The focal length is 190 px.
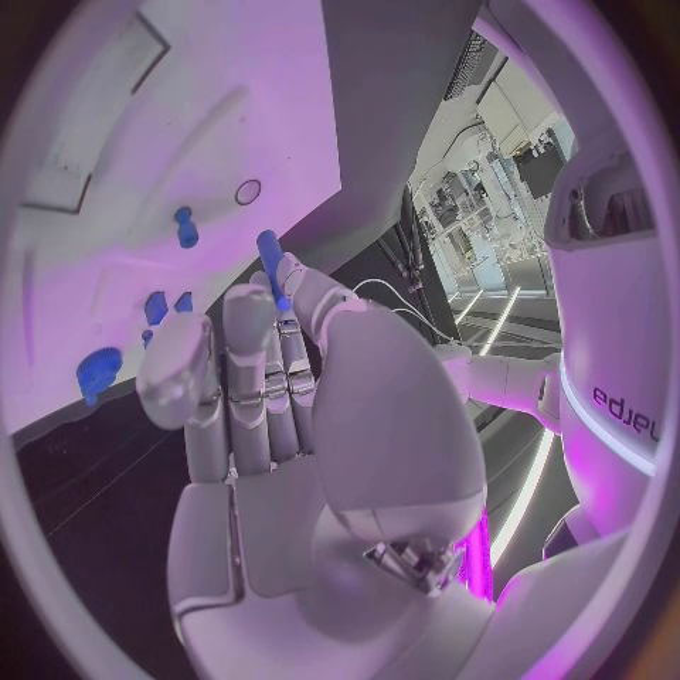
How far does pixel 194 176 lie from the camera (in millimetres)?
81

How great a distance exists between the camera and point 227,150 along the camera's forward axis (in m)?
0.084

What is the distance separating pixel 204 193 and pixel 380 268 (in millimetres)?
615

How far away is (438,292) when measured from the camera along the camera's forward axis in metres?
1.279

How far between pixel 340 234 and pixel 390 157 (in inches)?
6.75

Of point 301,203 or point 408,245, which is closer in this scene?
point 301,203

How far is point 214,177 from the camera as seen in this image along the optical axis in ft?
0.304

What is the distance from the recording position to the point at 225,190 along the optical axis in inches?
4.23

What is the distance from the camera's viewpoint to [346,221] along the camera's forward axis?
32.3 centimetres

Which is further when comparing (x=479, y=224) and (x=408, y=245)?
(x=479, y=224)

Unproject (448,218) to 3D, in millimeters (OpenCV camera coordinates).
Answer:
(2145, -1798, 2915)

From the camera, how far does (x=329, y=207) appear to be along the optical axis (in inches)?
9.43

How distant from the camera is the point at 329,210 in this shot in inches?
9.75

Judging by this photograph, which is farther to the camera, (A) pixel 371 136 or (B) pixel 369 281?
(B) pixel 369 281

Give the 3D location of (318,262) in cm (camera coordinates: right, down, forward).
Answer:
(-3.5, -14.5, 43.9)

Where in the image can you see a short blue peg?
[268, 264]

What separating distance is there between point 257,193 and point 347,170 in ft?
0.369

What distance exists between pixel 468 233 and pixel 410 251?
11.464ft
